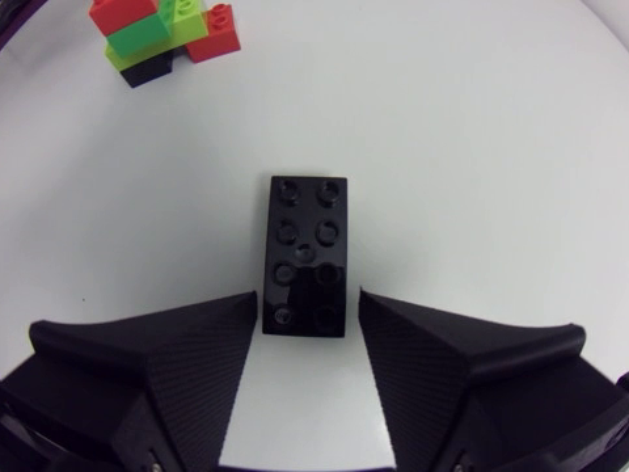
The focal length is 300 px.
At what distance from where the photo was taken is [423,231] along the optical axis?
13.4 centimetres

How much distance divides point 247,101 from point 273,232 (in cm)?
8.2

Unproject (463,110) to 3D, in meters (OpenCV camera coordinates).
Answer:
(0.087, -0.071, 0.146)

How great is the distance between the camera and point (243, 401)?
0.12 meters

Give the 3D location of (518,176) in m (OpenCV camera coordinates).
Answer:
(0.116, -0.032, 0.138)

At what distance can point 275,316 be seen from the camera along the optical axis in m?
0.11

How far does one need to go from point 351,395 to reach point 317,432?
0.081 feet

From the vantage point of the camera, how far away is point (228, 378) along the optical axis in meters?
0.08

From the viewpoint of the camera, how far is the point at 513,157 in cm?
14.1

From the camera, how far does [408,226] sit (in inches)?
5.28

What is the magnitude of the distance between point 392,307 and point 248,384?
8.3 centimetres

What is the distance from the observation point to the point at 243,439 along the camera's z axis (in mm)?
116

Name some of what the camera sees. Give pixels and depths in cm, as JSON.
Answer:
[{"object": "black brick", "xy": [303, 249], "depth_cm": 11.5}]

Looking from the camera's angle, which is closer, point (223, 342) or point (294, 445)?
point (223, 342)

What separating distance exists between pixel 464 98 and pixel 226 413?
19.2cm

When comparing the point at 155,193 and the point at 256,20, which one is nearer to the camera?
the point at 155,193

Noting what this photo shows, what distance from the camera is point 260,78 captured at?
0.498 ft
